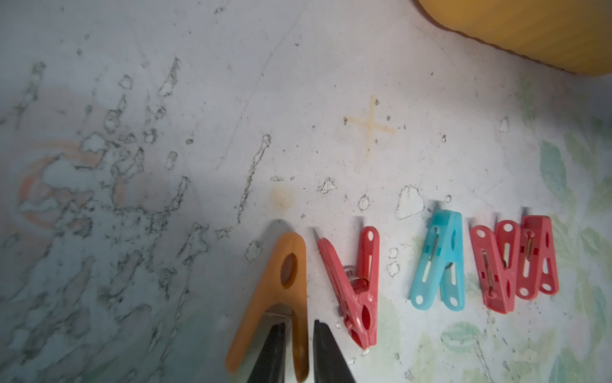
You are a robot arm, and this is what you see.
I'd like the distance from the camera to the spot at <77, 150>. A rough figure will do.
8cm
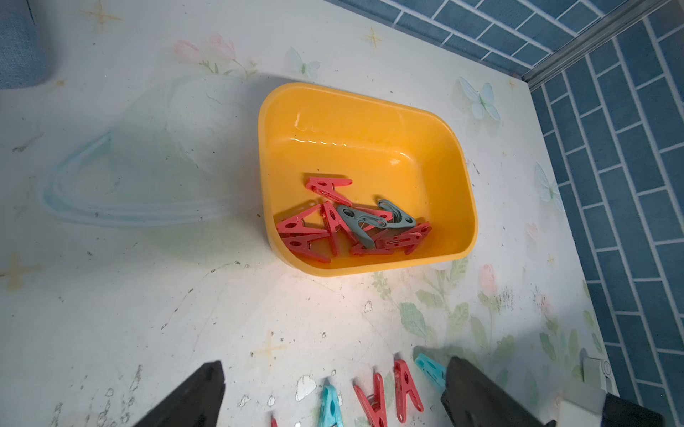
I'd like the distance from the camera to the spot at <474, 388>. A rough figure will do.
7cm
